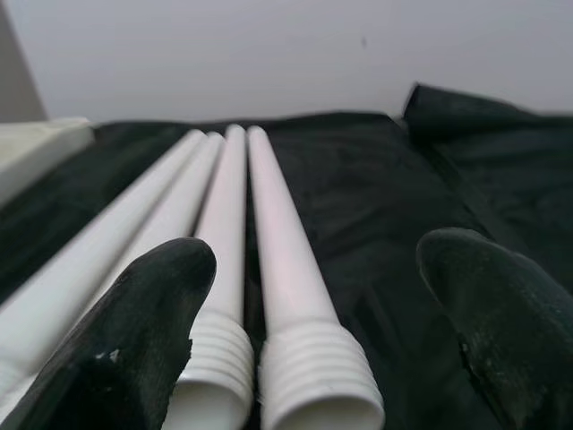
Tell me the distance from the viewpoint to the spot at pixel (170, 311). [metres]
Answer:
Roughly 0.074 metres.
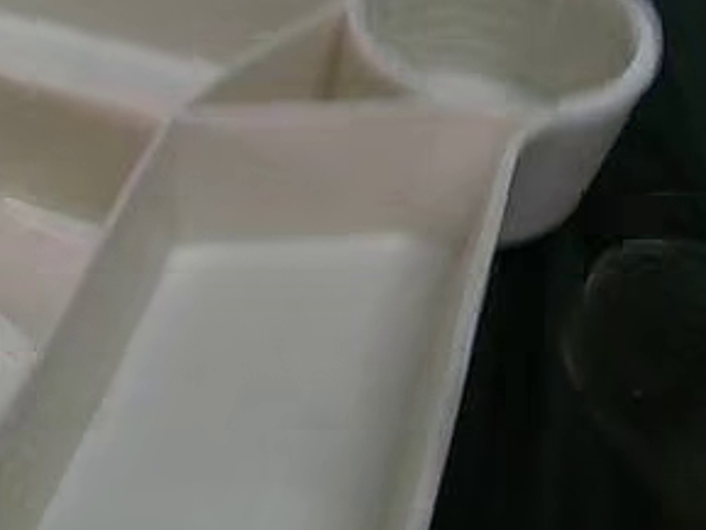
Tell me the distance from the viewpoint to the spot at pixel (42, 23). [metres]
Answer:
Roughly 0.225 metres.
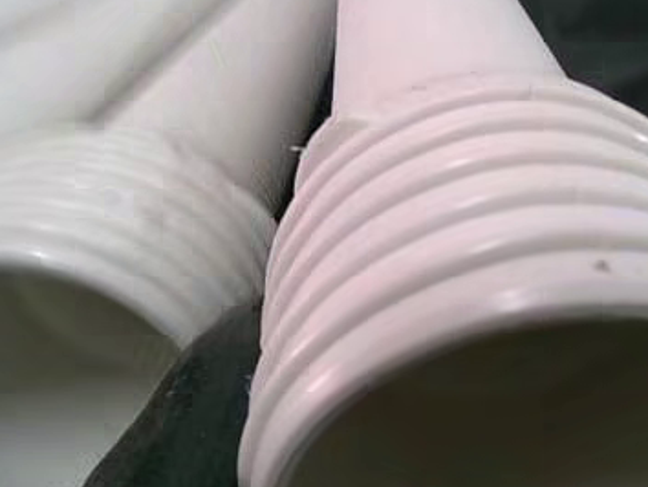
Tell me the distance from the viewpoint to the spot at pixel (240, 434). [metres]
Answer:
Roughly 0.063 metres.
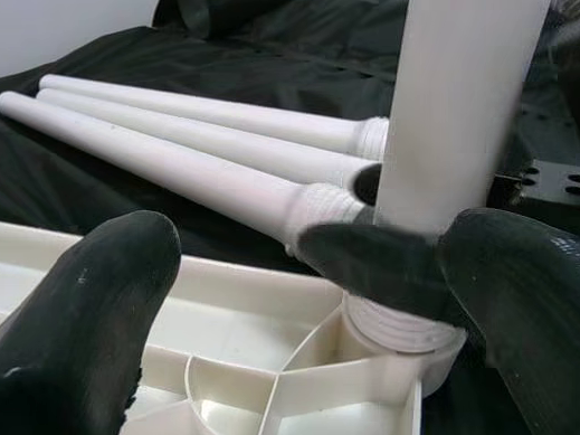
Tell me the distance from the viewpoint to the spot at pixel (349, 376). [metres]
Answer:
Roughly 0.198 metres.
